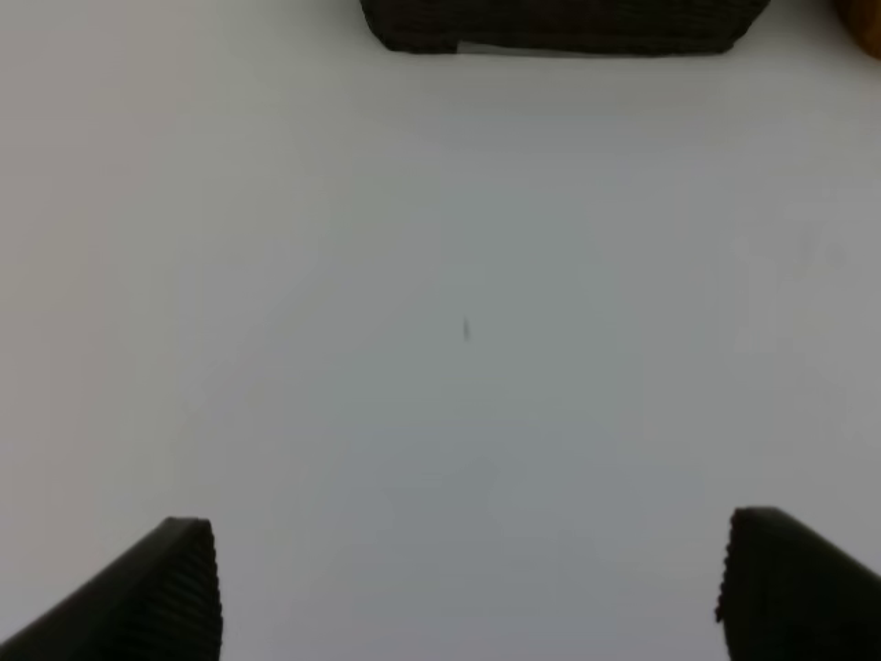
Relative to my fingertips, how far to the side is the dark basket at (415, 26)? [cm] Round it.

left: 2

What's the approach-axis offset to the dark basket at (415, 26) from the fingertips? [cm] Round it. Digits only.

42

